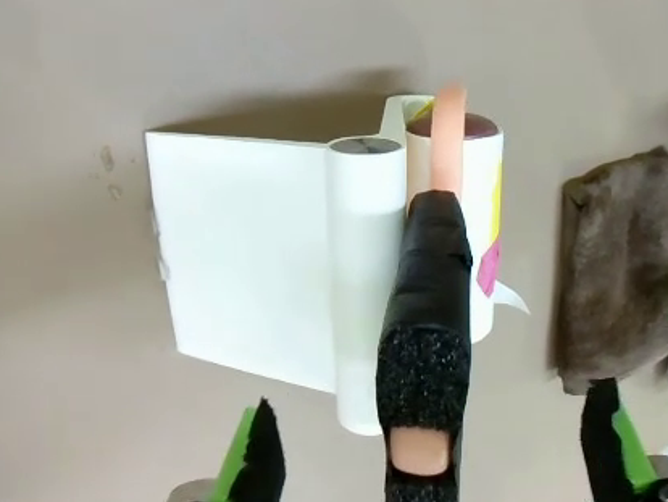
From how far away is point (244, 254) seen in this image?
0.225 metres

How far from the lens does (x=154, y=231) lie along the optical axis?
0.801ft

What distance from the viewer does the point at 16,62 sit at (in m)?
0.194

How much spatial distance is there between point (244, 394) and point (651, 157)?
12.64 inches

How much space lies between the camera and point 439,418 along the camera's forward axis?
0.351ft

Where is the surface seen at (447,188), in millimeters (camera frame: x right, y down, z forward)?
(36, -20, 185)

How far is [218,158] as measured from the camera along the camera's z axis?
215 mm

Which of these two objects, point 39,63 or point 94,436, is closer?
point 39,63

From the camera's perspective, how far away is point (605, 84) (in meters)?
0.344

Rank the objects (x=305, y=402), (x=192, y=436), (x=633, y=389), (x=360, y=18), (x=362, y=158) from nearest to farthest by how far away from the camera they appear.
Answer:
(x=362, y=158) < (x=360, y=18) < (x=192, y=436) < (x=305, y=402) < (x=633, y=389)

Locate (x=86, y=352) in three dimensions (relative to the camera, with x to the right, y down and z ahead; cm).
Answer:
(-11.3, 4.7, 24.8)

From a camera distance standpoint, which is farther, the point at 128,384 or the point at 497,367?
the point at 497,367

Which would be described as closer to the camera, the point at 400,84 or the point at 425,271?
the point at 425,271

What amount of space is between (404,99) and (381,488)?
0.251 metres

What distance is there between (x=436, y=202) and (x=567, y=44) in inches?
8.39

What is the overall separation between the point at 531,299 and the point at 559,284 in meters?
0.027

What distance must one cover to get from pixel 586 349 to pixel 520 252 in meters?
0.107

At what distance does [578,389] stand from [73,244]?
373 mm

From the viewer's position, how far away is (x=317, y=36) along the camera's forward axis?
24.7cm

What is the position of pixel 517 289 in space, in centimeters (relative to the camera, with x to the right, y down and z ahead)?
(11.8, 2.6, 36.5)

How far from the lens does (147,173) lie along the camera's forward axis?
0.770 feet

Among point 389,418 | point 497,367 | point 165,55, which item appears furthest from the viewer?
point 497,367

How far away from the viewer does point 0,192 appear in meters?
0.208
